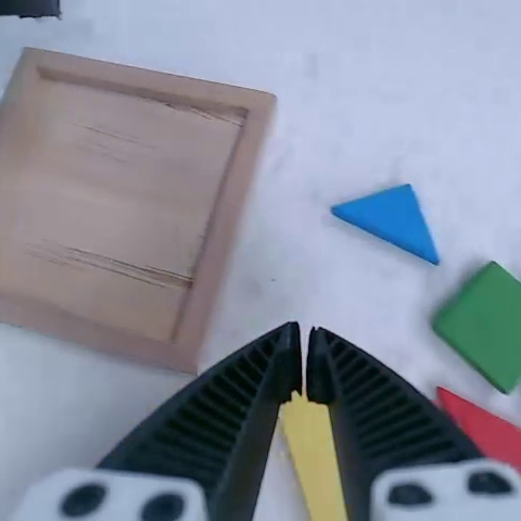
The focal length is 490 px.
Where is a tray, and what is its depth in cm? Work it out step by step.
Pixel: (113, 206)
Edge pixels: (65, 340), (144, 69)
Size in the image = √((144 - 65)² + (340 - 69)²) = 282 px
Physical size ≈ 12.1 cm
Distance from the camera = focal length · physical size / size in the image = 490 · 12.1 / 282 = 21.0 cm
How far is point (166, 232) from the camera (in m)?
0.204
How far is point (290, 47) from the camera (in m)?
0.224
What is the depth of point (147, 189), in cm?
20.9
